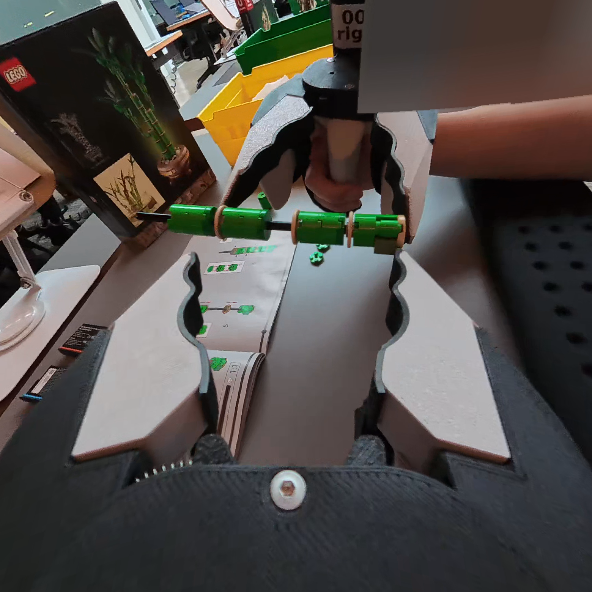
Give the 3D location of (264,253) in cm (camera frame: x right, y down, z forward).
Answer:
(-3.9, -5.5, 38.4)

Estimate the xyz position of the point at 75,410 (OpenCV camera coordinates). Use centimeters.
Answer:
(-4.8, 2.5, 6.9)

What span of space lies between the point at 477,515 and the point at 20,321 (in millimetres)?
564

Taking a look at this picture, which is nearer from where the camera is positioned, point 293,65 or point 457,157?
point 457,157

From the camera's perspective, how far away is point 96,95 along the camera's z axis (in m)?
0.375

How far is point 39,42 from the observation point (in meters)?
0.320

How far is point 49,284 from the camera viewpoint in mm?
490

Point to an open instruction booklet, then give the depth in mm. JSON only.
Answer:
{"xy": [244, 307], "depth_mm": 333}

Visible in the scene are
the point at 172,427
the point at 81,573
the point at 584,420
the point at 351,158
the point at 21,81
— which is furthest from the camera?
the point at 21,81

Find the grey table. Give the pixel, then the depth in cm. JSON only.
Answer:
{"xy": [327, 327], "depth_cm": 28.9}

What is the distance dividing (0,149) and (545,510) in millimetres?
551

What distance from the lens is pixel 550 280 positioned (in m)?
0.228

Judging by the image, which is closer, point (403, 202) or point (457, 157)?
point (403, 202)

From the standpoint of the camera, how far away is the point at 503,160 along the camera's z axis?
275 mm

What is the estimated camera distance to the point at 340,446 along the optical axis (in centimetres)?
22.5

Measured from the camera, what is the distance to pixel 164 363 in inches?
3.10

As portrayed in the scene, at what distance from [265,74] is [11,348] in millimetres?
637

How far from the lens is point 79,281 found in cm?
46.8
